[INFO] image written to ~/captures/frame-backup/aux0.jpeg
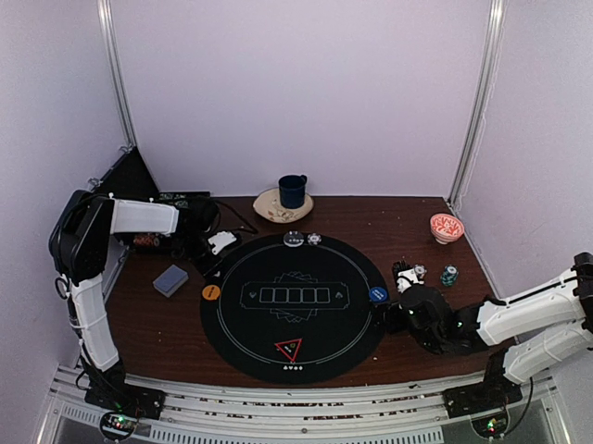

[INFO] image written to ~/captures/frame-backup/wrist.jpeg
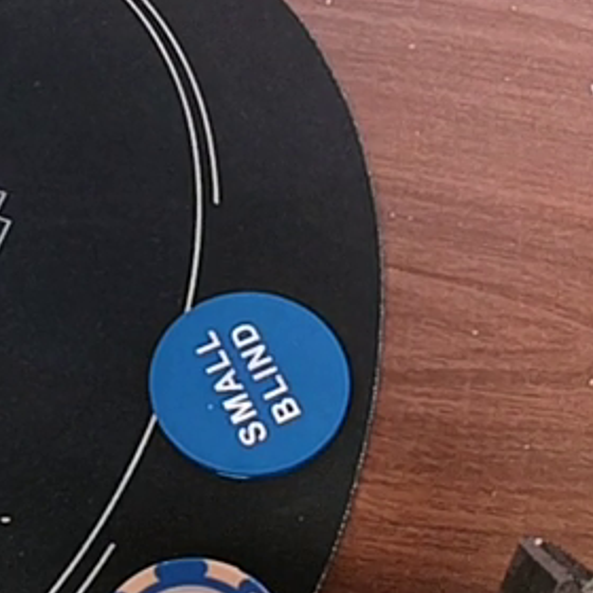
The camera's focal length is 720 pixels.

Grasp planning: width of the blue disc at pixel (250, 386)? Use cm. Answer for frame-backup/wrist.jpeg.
4.9cm.
